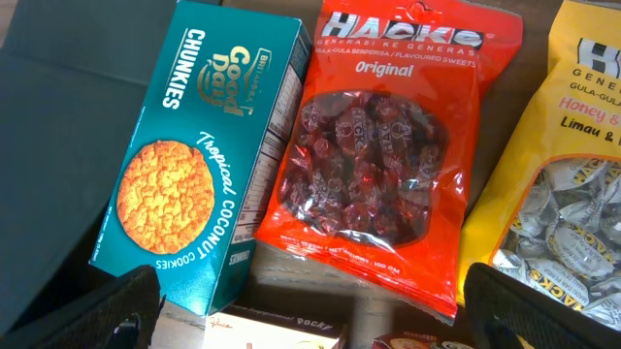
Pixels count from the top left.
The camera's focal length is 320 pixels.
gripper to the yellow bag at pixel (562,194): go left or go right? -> right
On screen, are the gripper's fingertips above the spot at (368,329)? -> yes
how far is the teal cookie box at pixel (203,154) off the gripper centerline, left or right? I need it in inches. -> 2.2 left
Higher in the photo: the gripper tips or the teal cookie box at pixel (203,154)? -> the teal cookie box at pixel (203,154)
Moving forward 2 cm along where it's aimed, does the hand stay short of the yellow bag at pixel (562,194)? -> yes
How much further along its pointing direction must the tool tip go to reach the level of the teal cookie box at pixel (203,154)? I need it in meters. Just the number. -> 0.083
